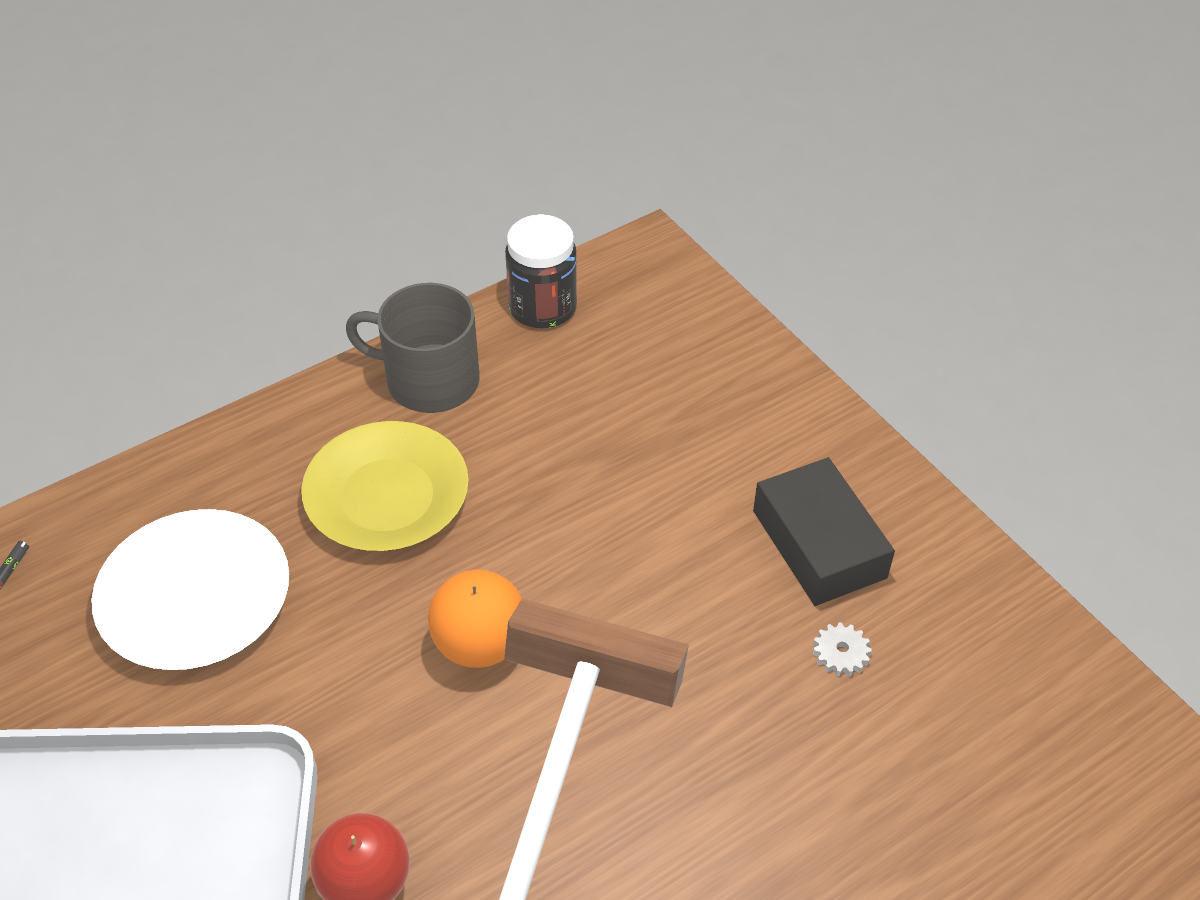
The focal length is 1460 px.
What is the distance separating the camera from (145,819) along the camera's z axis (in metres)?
1.07

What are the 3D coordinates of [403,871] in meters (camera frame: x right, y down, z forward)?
(-0.137, 0.293, 1.012)

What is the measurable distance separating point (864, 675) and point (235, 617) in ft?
1.68

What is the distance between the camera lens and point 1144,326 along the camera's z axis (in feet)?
8.97

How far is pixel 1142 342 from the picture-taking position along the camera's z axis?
2.71 m

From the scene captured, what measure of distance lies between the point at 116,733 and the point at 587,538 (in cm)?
40.8

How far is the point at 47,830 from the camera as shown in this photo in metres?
1.07

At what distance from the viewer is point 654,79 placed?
3.22 metres

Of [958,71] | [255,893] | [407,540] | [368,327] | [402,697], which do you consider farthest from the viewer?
[958,71]

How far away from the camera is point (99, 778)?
3.595ft

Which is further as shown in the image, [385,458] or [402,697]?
[385,458]

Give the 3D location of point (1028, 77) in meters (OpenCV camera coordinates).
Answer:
(0.951, -0.827, 3.232)

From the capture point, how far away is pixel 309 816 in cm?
106.5

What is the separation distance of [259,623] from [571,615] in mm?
498

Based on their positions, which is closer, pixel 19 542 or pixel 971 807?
pixel 971 807

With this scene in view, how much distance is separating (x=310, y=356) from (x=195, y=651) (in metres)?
1.56

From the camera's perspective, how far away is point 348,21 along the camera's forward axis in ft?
11.01

